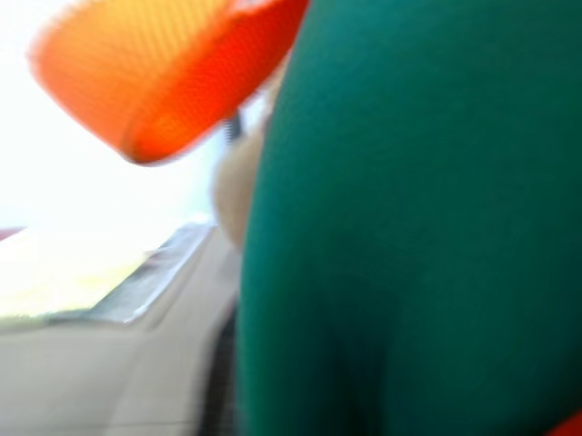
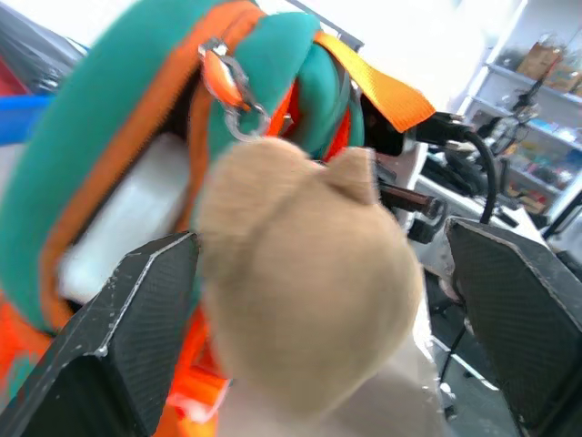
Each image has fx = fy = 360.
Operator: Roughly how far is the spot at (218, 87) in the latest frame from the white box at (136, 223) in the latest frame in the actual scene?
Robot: About 5.1 centimetres.
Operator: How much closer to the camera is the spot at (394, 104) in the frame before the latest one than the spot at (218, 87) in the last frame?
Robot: 5.3 centimetres.
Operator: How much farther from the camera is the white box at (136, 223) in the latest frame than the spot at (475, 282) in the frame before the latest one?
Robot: 6.4 centimetres.
